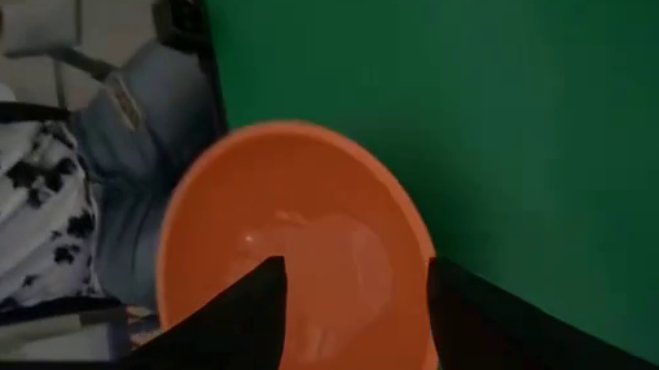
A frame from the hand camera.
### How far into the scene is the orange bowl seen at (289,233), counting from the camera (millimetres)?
350 millimetres.

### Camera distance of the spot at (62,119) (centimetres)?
71.7 centimetres.

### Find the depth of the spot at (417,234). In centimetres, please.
23.3 centimetres.

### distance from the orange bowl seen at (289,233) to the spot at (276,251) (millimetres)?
19 millimetres.

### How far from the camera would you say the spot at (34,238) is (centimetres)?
61.5 centimetres.

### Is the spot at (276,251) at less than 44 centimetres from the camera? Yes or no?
Yes.

